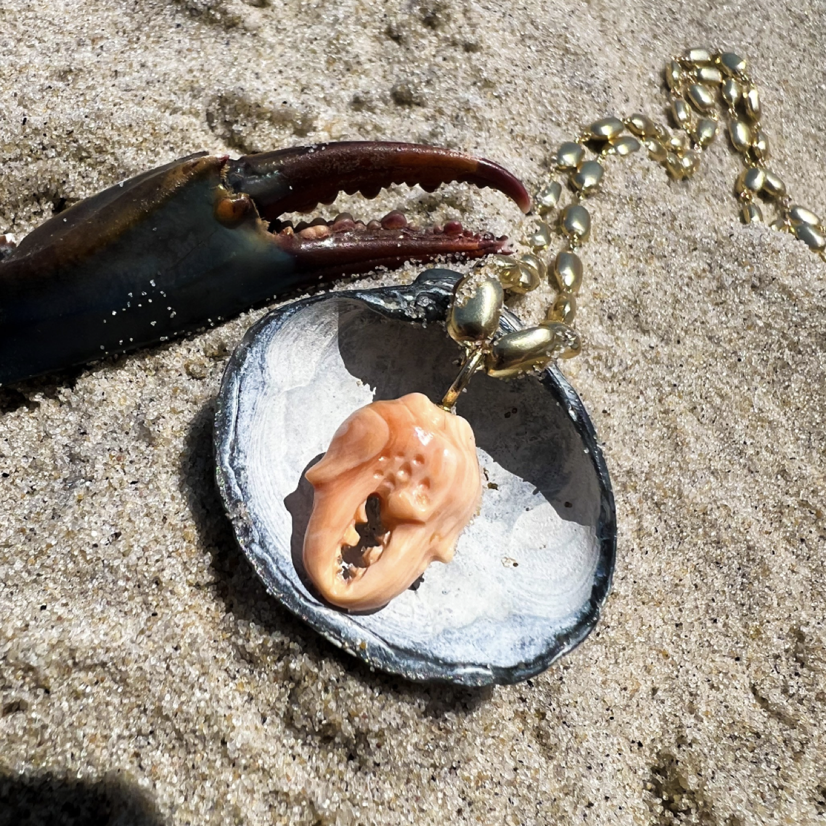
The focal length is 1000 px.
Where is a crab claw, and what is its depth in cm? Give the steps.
Pixel: (365, 179)
Edges: (228, 184), (529, 208)
Span in the image = sqrt((529 - 228)^2 + (208 - 184)^2) = 302 px
Actual span: about 4.2 cm
Depth = focal length * actual span / span in the image = 1000 * 4.2 / 302 = 13.9 cm
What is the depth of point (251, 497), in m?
0.130
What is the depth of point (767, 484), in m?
0.165
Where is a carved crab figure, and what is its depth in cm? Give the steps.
Pixel: (398, 497)
Edges: (334, 603), (439, 408)
Span in the image = sqrt((439 - 334)^2 + (603 - 408)^2) = 221 px
Actual span: about 2.9 cm
Depth = focal length * actual span / span in the image = 1000 * 2.9 / 221 = 13.1 cm
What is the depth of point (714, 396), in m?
0.167
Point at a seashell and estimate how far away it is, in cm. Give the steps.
Pixel: (515, 520)
Edges: (251, 328), (585, 636)
Span in the image = sqrt((585 - 251)^2 + (636 - 328)^2) = 454 px
Actual span: about 6.3 cm
Depth = focal length * actual span / span in the image = 1000 * 6.3 / 454 = 13.9 cm
